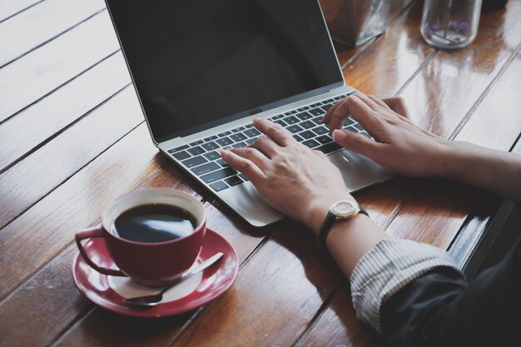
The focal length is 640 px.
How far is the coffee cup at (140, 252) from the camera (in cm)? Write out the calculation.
Endpoints: (74, 235), (204, 235)
Real span: about 14.3 cm
Span in the image = 204 - 74 = 130 px
Distance from the camera = focal length * real span / span in the image = 640 * 14.3 / 130 = 70.4 cm
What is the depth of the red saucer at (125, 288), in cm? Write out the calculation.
Endpoints: (73, 280), (238, 266)
Real span: about 19.1 cm
Span in the image = sqrt((238 - 73)^2 + (280 - 266)^2) = 166 px
Distance from the camera = focal length * real span / span in the image = 640 * 19.1 / 166 = 73.6 cm
